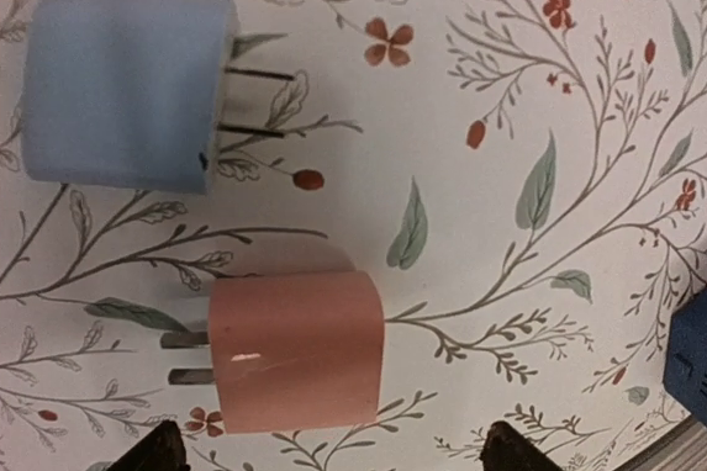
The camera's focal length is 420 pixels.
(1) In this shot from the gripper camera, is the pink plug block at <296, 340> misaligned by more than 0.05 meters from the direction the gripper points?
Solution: no
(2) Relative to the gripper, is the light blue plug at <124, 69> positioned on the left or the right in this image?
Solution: left
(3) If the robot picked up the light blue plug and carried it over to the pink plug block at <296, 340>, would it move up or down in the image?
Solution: down
